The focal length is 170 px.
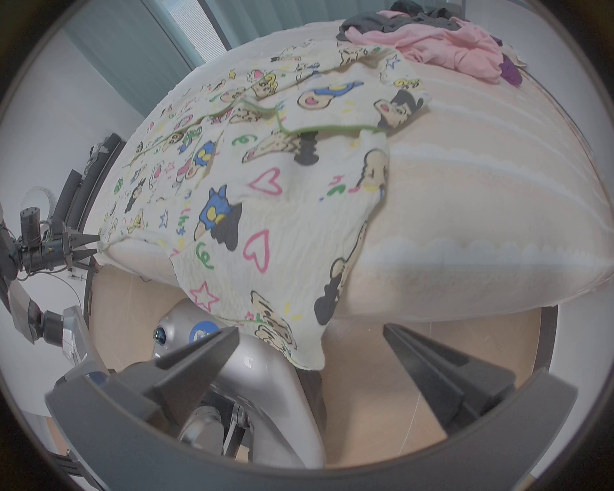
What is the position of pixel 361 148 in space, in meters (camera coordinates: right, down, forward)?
(0.035, -0.060, 0.091)

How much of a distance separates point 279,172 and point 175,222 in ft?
0.367

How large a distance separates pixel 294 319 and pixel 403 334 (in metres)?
0.062

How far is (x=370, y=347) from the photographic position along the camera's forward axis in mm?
408

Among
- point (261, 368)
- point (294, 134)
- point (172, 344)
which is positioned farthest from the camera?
point (172, 344)

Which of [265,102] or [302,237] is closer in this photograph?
[302,237]

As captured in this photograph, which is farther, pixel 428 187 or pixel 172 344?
pixel 172 344

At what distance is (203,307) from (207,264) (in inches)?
1.68

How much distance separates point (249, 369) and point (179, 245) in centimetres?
26.1

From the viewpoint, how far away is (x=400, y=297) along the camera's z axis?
0.089 metres

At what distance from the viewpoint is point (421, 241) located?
0.277 ft

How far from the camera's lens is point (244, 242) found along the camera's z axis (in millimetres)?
101

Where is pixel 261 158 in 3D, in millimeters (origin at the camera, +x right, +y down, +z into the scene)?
(-31, -61, 107)

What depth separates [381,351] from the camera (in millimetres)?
398

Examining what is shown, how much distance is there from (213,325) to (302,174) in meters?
0.336

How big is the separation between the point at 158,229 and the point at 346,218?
18.7cm

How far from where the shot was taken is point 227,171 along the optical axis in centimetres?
11.8

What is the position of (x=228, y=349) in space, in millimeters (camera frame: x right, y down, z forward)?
(-43, 59, 78)

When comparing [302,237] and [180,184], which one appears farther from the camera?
[180,184]

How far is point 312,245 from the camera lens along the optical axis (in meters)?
0.090

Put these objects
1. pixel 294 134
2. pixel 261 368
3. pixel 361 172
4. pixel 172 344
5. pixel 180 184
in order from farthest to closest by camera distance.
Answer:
pixel 172 344 → pixel 261 368 → pixel 180 184 → pixel 294 134 → pixel 361 172

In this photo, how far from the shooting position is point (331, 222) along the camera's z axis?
0.286 feet

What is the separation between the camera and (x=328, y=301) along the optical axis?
88 mm
